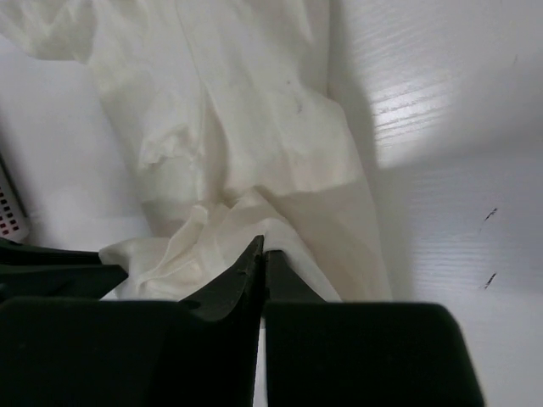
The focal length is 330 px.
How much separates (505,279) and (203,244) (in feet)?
0.54

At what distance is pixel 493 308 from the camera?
0.17 m

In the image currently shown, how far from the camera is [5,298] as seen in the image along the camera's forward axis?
0.749 feet

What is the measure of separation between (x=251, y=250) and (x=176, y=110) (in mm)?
134

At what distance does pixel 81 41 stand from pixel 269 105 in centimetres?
17.0

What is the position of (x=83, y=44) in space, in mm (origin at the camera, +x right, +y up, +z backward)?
(-146, 117, -246)

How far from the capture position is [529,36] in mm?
130

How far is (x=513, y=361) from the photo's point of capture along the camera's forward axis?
0.17 m

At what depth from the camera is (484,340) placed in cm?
18.0

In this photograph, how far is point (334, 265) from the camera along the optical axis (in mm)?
202

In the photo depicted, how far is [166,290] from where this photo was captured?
240 millimetres

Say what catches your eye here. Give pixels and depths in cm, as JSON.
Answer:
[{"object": "cloth", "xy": [254, 110], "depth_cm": 18.5}]

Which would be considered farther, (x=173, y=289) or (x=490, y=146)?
(x=173, y=289)

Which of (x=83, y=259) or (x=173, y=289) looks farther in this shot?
(x=83, y=259)

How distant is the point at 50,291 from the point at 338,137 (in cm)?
23.1

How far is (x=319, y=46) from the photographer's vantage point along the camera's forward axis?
16.0 centimetres

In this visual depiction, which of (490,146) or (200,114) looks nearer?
(490,146)

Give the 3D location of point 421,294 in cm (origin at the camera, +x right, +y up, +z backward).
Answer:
(8.2, -5.4, -19.2)
